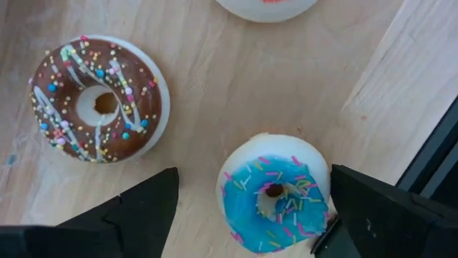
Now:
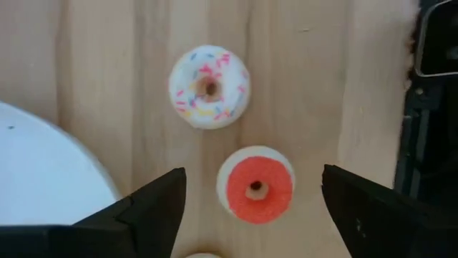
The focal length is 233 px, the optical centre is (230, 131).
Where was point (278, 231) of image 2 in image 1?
[266, 69]
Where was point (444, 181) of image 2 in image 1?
out of view
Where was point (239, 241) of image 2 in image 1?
[196, 58]
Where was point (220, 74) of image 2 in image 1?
out of view
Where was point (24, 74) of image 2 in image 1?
out of view
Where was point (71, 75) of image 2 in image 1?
out of view
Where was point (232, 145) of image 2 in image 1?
out of view
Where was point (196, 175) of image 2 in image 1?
out of view
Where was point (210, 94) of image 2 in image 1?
out of view
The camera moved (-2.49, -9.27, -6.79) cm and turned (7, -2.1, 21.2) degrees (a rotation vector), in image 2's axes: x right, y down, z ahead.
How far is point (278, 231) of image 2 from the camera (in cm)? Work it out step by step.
Match in image 1: (266, 69)
Lens distortion: small
Corrected for the turn = (266, 69) rotated by (-7, 2.1, -21.2) degrees = (254, 88)
Parallax in y = 88 - 231 = -143 px
Pixels from centre = 88 - 131 = -43 px
Depth = (focal length * move down - pixels from centre * move ahead) / parallax = (233 * (-9.27) - (-43) * (-6.79)) / (-143) = (-2159.91 - 291.97) / (-143) = -2451.88 / (-143) = 17.1 cm
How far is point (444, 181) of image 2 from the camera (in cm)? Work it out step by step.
Match in image 1: out of view, so can't triangulate
Depth by eye ≈ 17.2 cm
